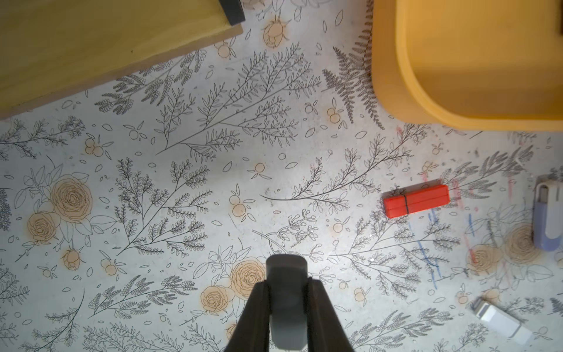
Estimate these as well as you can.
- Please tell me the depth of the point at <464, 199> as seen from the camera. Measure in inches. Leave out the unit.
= 7.1
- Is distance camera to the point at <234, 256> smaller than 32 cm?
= yes
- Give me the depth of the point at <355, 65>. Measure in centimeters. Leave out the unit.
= 16.8
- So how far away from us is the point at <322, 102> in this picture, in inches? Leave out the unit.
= 6.8
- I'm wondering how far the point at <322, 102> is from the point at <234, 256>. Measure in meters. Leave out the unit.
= 0.156
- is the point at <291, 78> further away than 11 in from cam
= no
